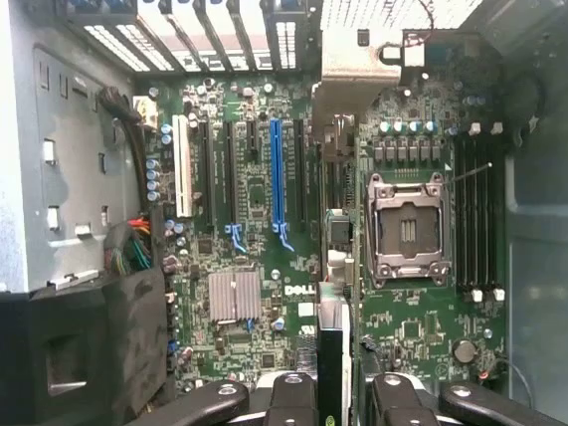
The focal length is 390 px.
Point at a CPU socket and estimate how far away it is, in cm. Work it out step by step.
Location: (405, 212)
Endpoints: (406, 183), (409, 277)
Apparent span = √((409 − 406)² + (277 − 183)²) = 94 px
Real span ≈ 8.4 cm
Depth = focal length × real span / apparent span = 390 × 8.4 / 94 = 34.9 cm
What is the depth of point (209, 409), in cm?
8.9
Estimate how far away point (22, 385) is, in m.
0.200
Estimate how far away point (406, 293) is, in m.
0.359
